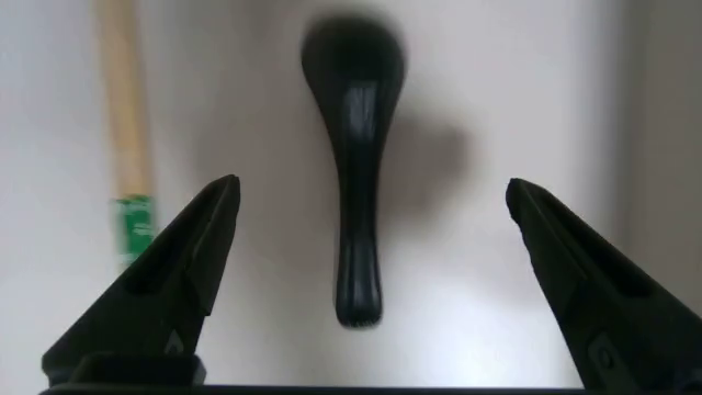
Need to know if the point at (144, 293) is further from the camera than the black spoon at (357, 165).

No

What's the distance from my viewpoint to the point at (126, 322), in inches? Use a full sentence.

The distance between the lens and the point at (126, 322) is 2.7 inches.

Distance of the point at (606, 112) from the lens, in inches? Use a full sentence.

In this image, the depth of the point at (606, 112) is roughly 6.9 inches.

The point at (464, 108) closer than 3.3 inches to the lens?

No

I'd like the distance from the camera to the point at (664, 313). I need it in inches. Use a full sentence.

The point at (664, 313) appears at a camera distance of 2.7 inches.

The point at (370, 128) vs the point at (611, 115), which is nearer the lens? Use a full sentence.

Between the point at (611, 115) and the point at (370, 128), the nearer to the camera turns out to be the point at (370, 128).

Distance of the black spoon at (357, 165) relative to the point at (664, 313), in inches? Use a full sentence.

The point at (664, 313) and the black spoon at (357, 165) sit about 4.3 inches from each other.

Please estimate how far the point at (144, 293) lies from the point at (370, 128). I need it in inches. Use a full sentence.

The point at (370, 128) lies at a distance from the point at (144, 293) of about 4.1 inches.

